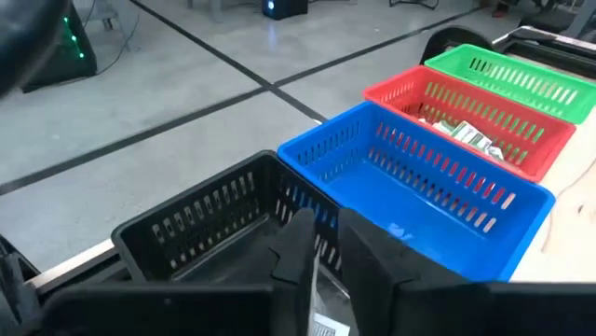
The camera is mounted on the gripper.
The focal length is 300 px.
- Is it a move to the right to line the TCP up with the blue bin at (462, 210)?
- yes
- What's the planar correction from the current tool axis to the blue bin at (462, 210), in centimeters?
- 11.9 cm to the right / 5.6 cm down
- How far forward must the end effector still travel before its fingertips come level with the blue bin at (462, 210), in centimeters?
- about 11.9 cm
